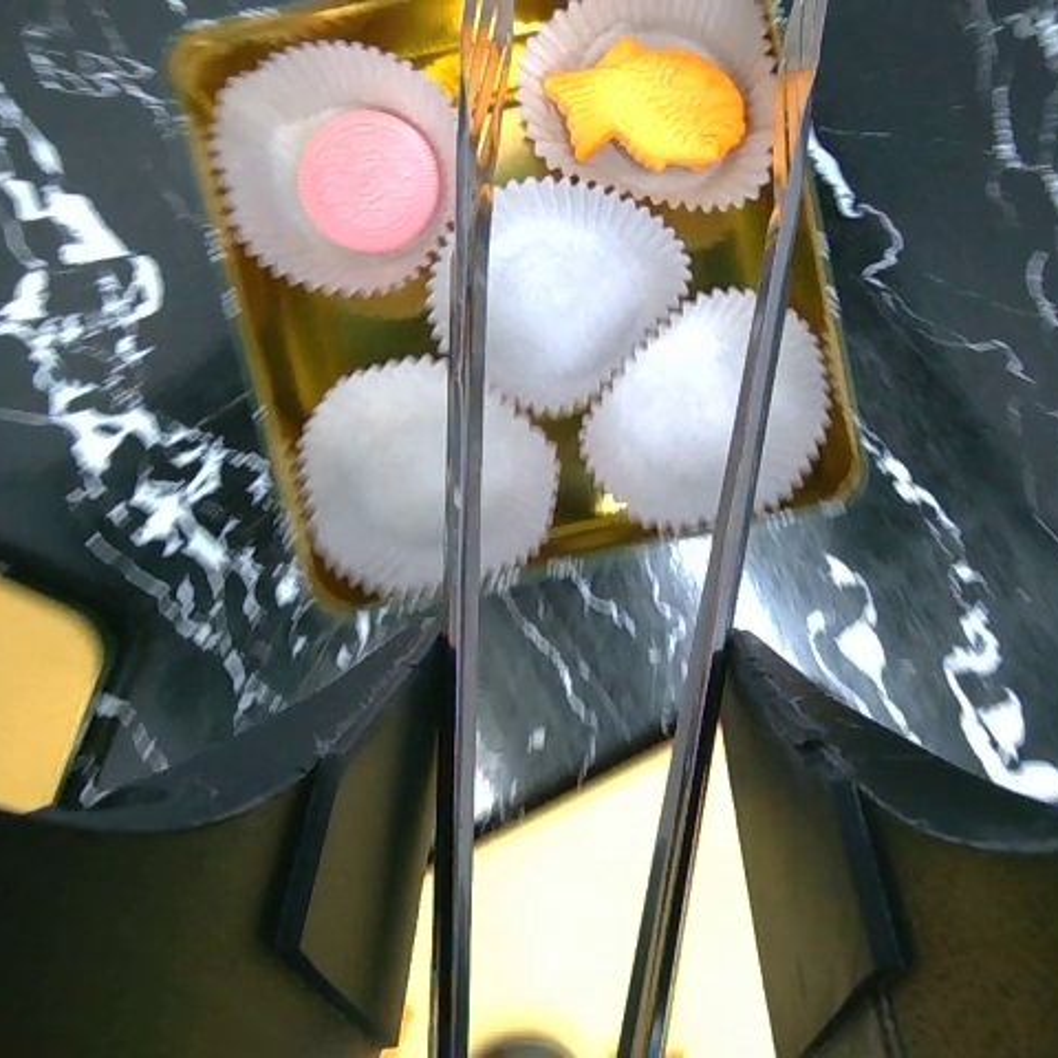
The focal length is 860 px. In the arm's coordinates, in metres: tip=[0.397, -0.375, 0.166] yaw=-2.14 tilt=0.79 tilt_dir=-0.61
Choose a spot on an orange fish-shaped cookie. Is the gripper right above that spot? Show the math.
Orange fish-shaped cookie: at (666, 104)
Spot straight below the gripper: (574, 571)
Offset right in the picture ≈ 0.027 m
Offset up in the picture ≈ 0.143 m
Picture right, in the arm's axes = (cos(yaw), sin(yaw)) = (cos(-2.14), sin(-2.14)) = (-0.539, -0.842)
Picture up, in the arm's axes = (-sin(yaw), cos(yaw)) = (0.842, -0.539)
Move = offset right × picture right + offset up × picture up = 0.027 × (-0.539, -0.842) + 0.143 × (0.842, -0.539) = (0.106, -0.100) m
Goal = tip + move = (0.397, -0.375) + (0.106, -0.100) = (0.503, -0.475) m
Length of the move = √(0.106² + (-0.100)²) = 0.146 m
Lined up (within 0.02 m)? 0.146 ≥ 0.02, so no
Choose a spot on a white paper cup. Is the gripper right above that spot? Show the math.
White paper cup: at (587, 270)
Spot straight below the gripper: (574, 571)
Offset right in the picture ≈ 0.003 m
Offset up in the picture ≈ 0.091 m
Picture right, in the arm's axes = (cos(yaw), sin(yaw)) = (cos(-2.14), sin(-2.14)) = (-0.539, -0.842)
Picture up, in the arm's axes = (-sin(yaw), cos(yaw)) = (0.842, -0.539)
Move = offset right × picture right + offset up × picture up = 0.003 × (-0.539, -0.842) + 0.091 × (0.842, -0.539) = (0.075, -0.052) m
Goal = tip + move = (0.397, -0.375) + (0.075, -0.052) = (0.472, -0.427) m
Length of the move = √(0.075² + (-0.052)²) = 0.091 m
Lined up (within 0.02 m)? 0.091 ≥ 0.02, so no
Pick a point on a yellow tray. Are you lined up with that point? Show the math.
Yellow tray: at (303, 340)
Spot straight below the gripper: (574, 571)
Offset right in the picture ≈ -0.087 m
Offset up in the picture ≈ 0.070 m
Picture right, in the arm's axes = (cos(yaw), sin(yaw)) = (cos(-2.14), sin(-2.14)) = (-0.539, -0.842)
Picture up, in the arm's axes = (-sin(yaw), cos(yaw)) = (0.842, -0.539)
Move = offset right × picture right + offset up × picture up = -0.087 × (-0.539, -0.842) + 0.070 × (0.842, -0.539) = (0.106, 0.036) m
Goal = tip + move = (0.397, -0.375) + (0.106, 0.036) = (0.503, -0.339) m
Length of the move = √(0.106² + 0.036²) = 0.112 m
Lined up (within 0.02 m)? 0.112 ≥ 0.02, so no
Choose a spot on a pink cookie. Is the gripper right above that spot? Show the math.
Pink cookie: at (366, 175)
Spot straight below the gripper: (574, 571)
Offset right in the picture ≈ -0.066 m
Offset up in the picture ≈ 0.122 m
Picture right, in the arm's axes = (cos(yaw), sin(yaw)) = (cos(-2.14), sin(-2.14)) = (-0.539, -0.842)
Picture up, in the arm's axes = (-sin(yaw), cos(yaw)) = (0.842, -0.539)
Move = offset right × picture right + offset up × picture up = -0.066 × (-0.539, -0.842) + 0.122 × (0.842, -0.539) = (0.138, -0.010) m
Goal = tip + move = (0.397, -0.375) + (0.138, -0.010) = (0.535, -0.385) m
Length of the move = √(0.138² + (-0.010)²) = 0.138 m
Lined up (within 0.02 m)? 0.138 ≥ 0.02, so no
